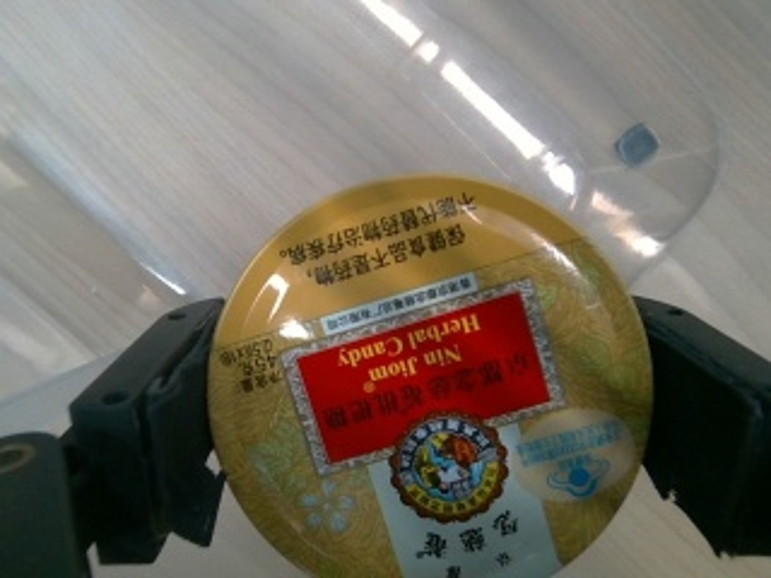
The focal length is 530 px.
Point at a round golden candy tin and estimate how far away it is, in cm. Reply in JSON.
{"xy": [430, 379], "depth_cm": 7.4}
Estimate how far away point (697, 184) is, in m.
0.156
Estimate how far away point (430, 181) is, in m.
0.075
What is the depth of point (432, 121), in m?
0.149
